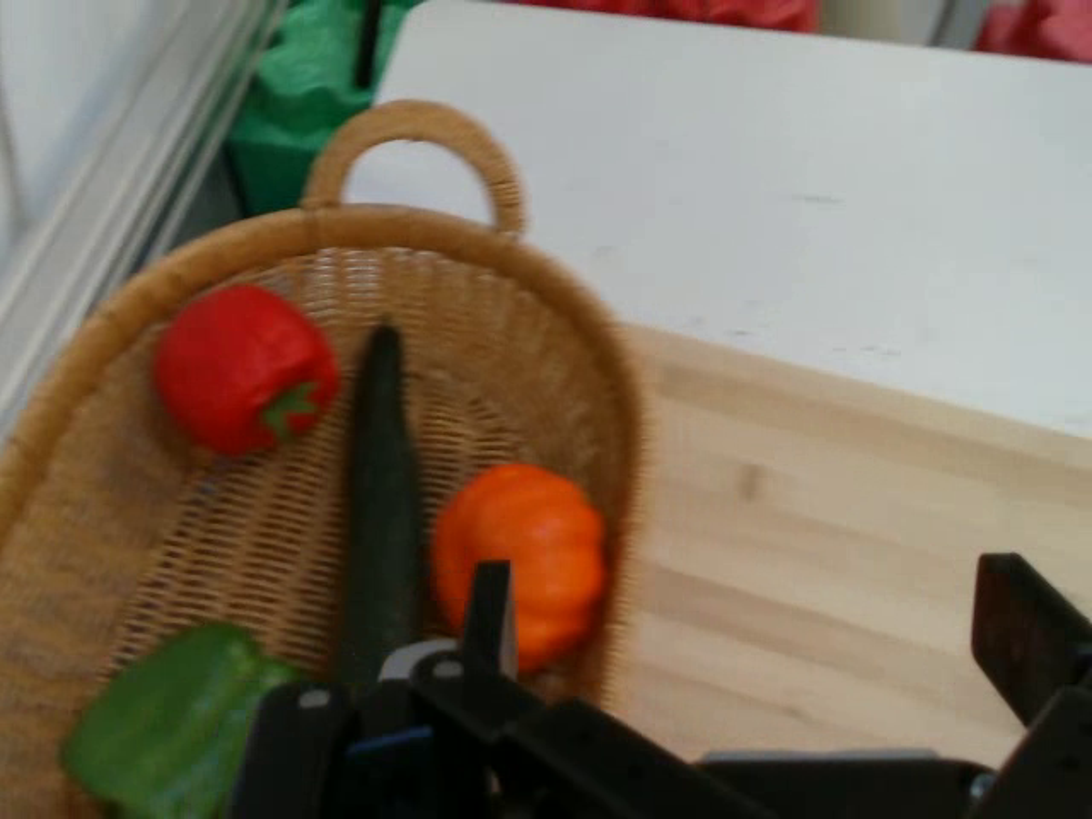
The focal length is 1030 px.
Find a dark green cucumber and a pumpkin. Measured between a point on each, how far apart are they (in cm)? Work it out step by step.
Dark green cucumber: at (384, 562), depth ~ 42.0 cm
Pumpkin: at (521, 512), depth ~ 39.8 cm
Gap across the image ~ 6.0 cm
Depth gap = 42.0 - 39.8 = 2.2 cm
Distance = sqrt(gap across the image**2 + depth gap**2) = sqrt(6.0**2 + 2.2**2) = 6.4 cm
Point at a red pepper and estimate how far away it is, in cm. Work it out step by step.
Location: (244, 367)
Opposite edges: (167, 407), (318, 331)
Size in the image = sqrt((318 - 167)**2 + (407 - 331)**2) = 169 px
Actual size ~ 7.2 cm
Distance = focal length * actual size / size in the image = 1030 * 7.2 / 169 = 43.9 cm
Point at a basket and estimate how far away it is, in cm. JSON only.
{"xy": [139, 536], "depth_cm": 46.1}
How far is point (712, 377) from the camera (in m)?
0.55
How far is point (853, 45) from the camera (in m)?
0.73
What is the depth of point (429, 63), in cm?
71.1
